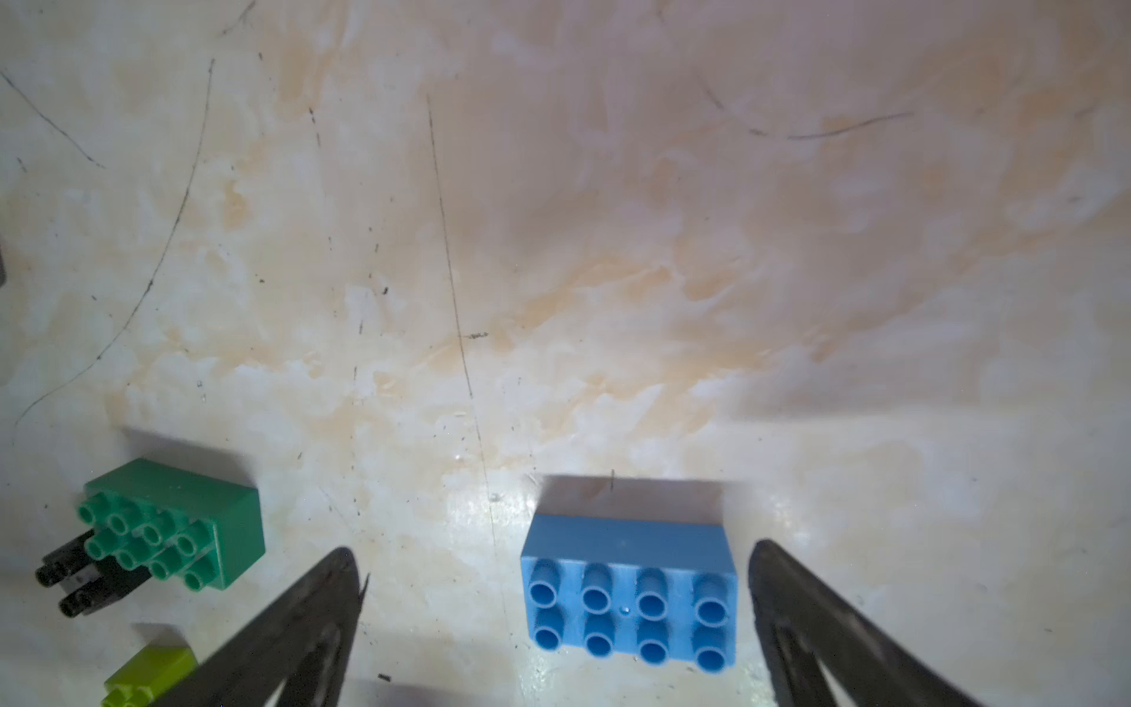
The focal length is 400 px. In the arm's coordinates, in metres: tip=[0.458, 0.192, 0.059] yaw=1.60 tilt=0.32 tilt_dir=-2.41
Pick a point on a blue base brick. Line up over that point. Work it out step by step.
Blue base brick: pixel (630, 587)
Going straight down, the gripper lands at: (581, 472)
Gap right in the picture ≈ 0.018 m
Gap up in the picture ≈ -0.022 m
Picture right, in the arm's axes = (cos(yaw), sin(yaw)) = (cos(1.60), sin(1.60)) = (-0.029, 1.000)
Picture up, in the arm's axes = (-sin(yaw), cos(yaw)) = (-1.000, -0.029)
Move = gap right * picture right + gap up * picture up = 0.018 * (-0.029, 1.000) + (-0.022) * (-1.000, -0.029) = (0.021, 0.019) m
Goal = tip + move = (0.458, 0.192) + (0.021, 0.019) = (0.479, 0.211) m
Length of the move = sqrt(0.021^2 + 0.019^2) = 0.028 m
Already lined up (within 0.02 m)? 0.028 >= 0.02, so no
